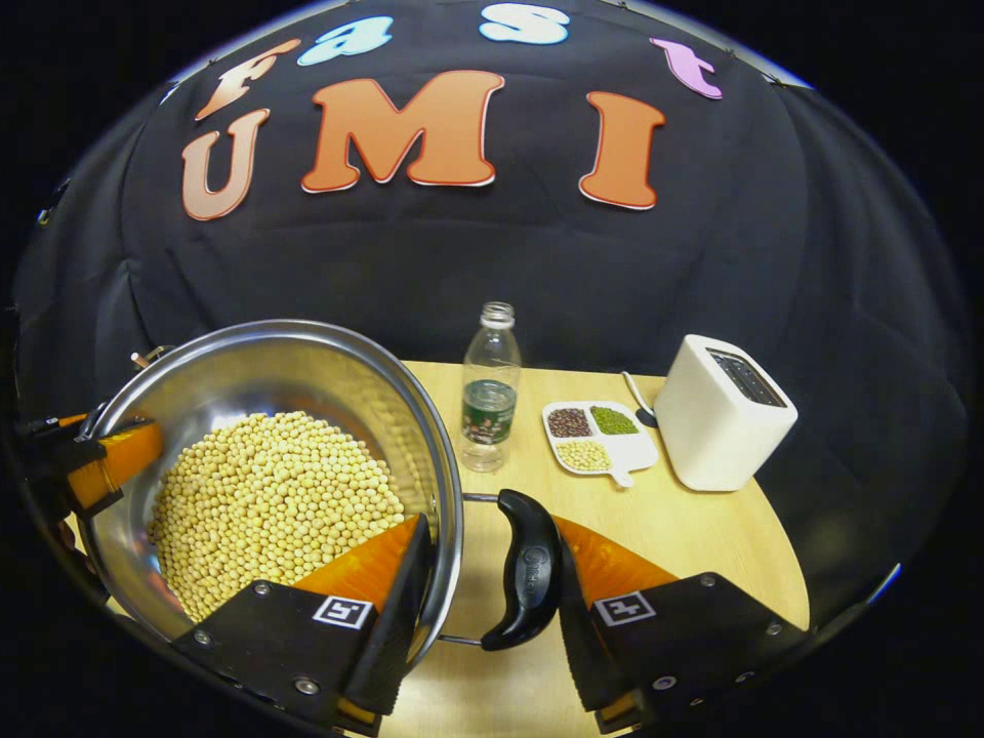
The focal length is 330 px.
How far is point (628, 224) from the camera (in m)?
0.560
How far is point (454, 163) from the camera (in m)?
0.473
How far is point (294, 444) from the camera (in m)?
0.214
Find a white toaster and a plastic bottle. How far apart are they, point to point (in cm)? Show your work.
White toaster: at (725, 411), depth ≈ 31.8 cm
Plastic bottle: at (492, 362), depth ≈ 33.7 cm
Offset in the image plane ≈ 29.6 cm
Depth offset = 33.7 - 31.8 = 1.9 cm
Straight-line distance = √(offset in the image plane² + depth offset²) = √(29.6² + 1.9²) = 29.7 cm
